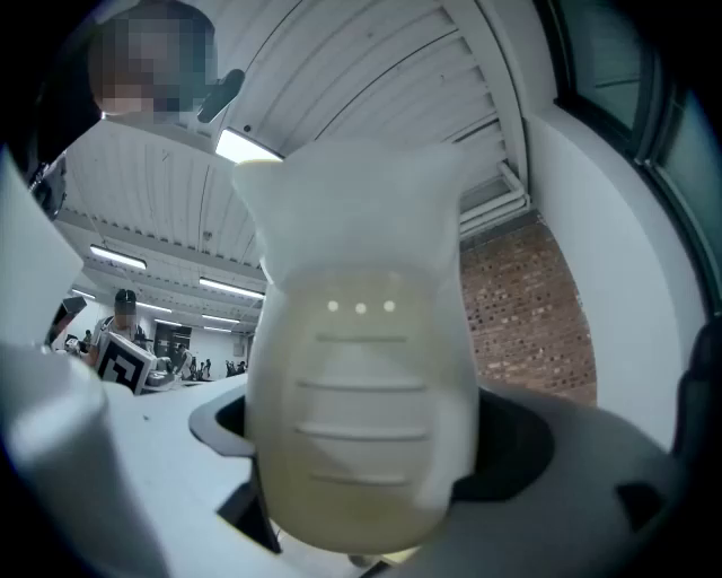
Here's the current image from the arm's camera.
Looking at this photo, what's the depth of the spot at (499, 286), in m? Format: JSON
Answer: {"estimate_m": 1.454}
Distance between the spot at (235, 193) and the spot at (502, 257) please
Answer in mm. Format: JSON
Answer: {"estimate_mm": 2822}
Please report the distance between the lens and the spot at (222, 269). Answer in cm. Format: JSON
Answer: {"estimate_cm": 220.0}
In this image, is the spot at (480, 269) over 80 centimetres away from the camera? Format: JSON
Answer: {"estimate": true}
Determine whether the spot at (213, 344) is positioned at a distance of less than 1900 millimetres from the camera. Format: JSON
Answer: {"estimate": false}
